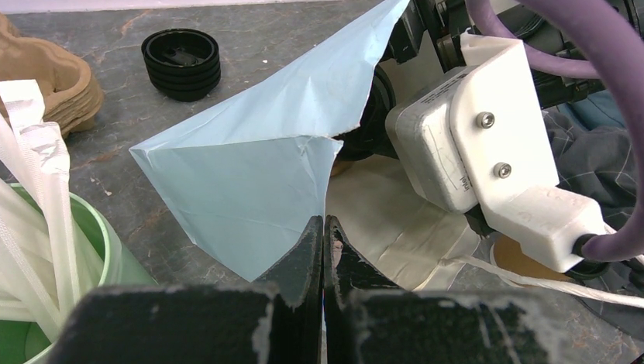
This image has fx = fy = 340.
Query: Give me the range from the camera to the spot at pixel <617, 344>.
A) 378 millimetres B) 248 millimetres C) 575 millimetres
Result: A)
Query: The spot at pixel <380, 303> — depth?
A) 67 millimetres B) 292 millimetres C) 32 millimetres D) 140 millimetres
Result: C)
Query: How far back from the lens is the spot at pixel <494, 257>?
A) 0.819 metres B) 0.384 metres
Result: B)
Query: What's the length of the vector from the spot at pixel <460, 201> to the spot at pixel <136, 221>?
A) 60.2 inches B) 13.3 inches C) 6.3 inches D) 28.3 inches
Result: B)
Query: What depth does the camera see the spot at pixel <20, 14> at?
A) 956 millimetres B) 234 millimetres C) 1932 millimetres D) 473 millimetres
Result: D)
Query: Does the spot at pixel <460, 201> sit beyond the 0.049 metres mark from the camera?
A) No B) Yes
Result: B)
